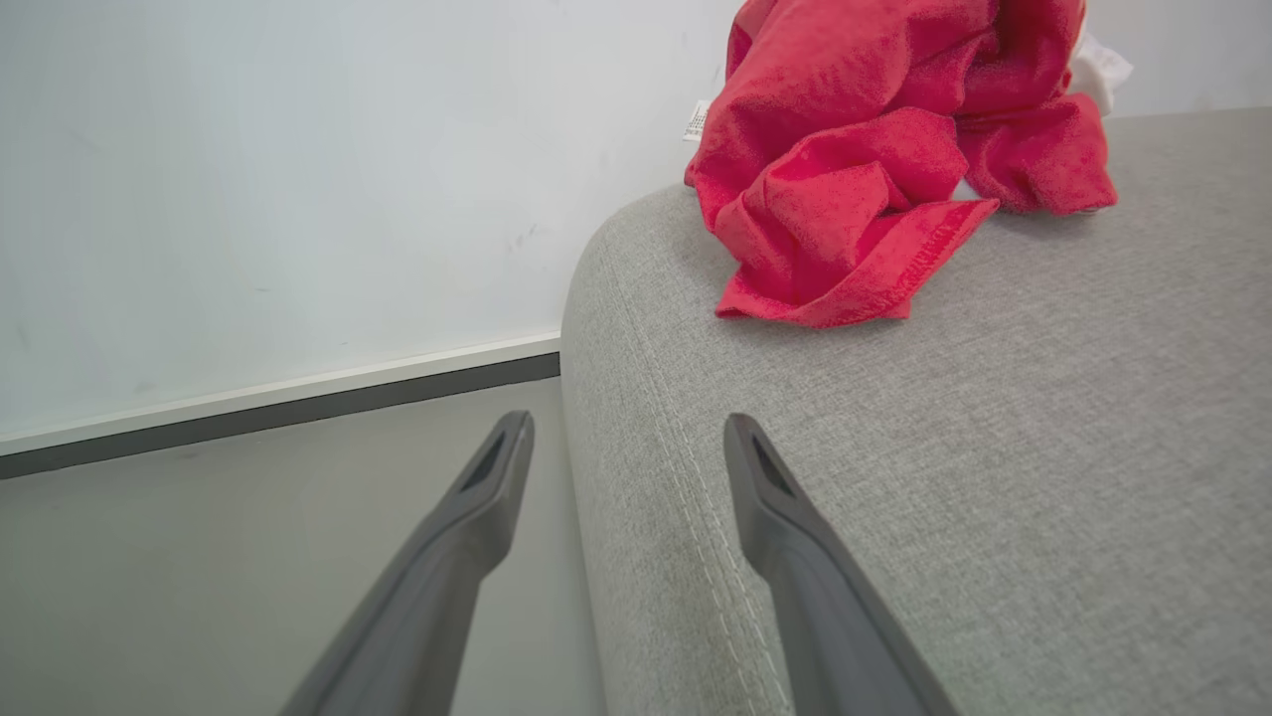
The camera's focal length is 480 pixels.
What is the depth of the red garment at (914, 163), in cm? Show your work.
True size ≈ 14.8 cm
Endpoints: (691, 163), (1105, 163)
Size in the image = 1105 − 691 = 414 px
Distance = focal length × true size / size in the image = 480 × 14.8 / 414 = 17.2 cm
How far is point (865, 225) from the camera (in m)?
0.148
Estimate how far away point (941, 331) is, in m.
0.156
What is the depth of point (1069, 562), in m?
0.103
